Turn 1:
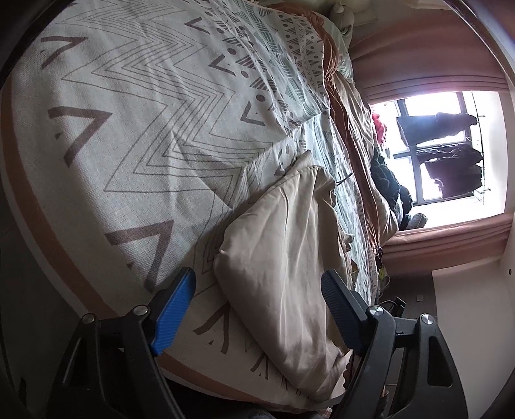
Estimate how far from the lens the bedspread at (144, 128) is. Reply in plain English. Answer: Along the camera's viewing axis, the bedspread at (144, 128) is 0.101 m out.
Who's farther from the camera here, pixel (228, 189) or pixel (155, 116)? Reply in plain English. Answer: In terms of distance to the camera, between pixel (228, 189) and pixel (155, 116) the larger belongs to pixel (228, 189).
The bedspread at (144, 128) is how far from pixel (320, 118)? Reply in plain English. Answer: A string stretched from pixel (320, 118) to the bedspread at (144, 128) would measure 0.544 m.
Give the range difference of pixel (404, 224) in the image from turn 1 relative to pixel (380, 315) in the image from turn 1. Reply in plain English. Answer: The camera's distance to pixel (404, 224) in the image from turn 1 is greater than its distance to pixel (380, 315) in the image from turn 1 by 1.532 m.
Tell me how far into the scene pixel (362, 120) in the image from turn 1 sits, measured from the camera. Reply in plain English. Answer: Relative to the camera, pixel (362, 120) in the image from turn 1 sits at a depth of 1.053 m.
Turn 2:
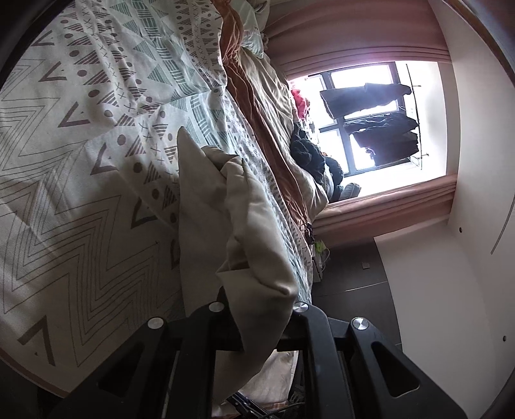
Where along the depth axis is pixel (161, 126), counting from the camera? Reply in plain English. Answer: The estimated depth of pixel (161, 126) from the camera is 0.268 m.
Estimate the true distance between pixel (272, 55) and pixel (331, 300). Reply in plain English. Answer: The estimated distance from pixel (331, 300) to pixel (272, 55) is 2.178 m.
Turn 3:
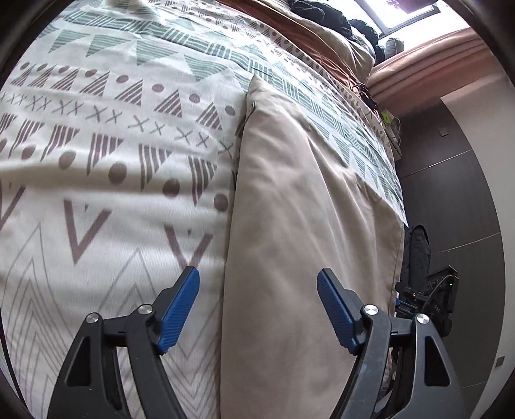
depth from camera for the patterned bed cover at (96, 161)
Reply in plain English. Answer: The distance from the camera to the patterned bed cover at (96, 161) comes out to 0.108 m.
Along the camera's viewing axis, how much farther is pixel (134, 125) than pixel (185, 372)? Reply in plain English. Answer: Behind pixel (185, 372), at a greater camera distance, sits pixel (134, 125), by 0.032 m.
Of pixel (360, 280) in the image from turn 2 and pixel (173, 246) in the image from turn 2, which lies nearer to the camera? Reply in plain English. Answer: Checking pixel (360, 280) in the image from turn 2 against pixel (173, 246) in the image from turn 2, the one with less depth is pixel (173, 246) in the image from turn 2.
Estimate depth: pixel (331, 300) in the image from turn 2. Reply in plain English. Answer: The z-distance from the camera to pixel (331, 300) in the image from turn 2 is 1.743 m.
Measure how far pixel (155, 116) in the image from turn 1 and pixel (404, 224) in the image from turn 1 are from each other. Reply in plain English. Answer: A string stretched from pixel (155, 116) in the image from turn 1 to pixel (404, 224) in the image from turn 1 would measure 2.180 m.
